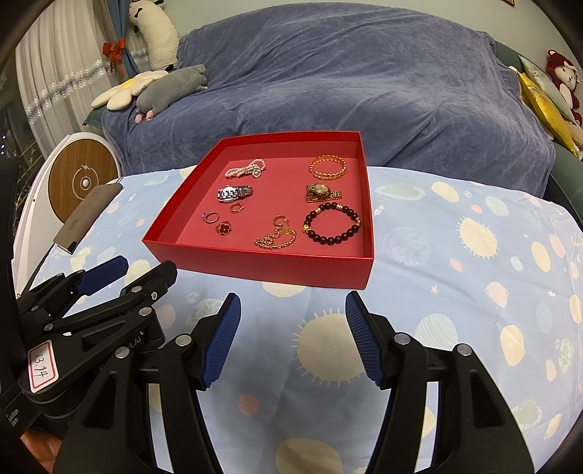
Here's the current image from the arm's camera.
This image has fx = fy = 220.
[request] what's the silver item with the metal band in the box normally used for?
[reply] Telling the time
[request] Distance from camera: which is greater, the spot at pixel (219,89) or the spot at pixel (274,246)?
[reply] spot at pixel (219,89)
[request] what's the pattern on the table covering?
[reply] Pale spots and sun-like shapes
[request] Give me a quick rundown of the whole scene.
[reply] A black two-fingered gripper is reaching over a table with a light blue patterned cover, where a red open box holds assorted jewelry such as rings, bracelets and watches. Behind the table is a sofa draped in a grey-blue cover with plush toys on it. A white and wooden chair stands at the left, with curtains behind it.
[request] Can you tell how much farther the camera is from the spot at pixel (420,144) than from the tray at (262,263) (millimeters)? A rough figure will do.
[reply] 422
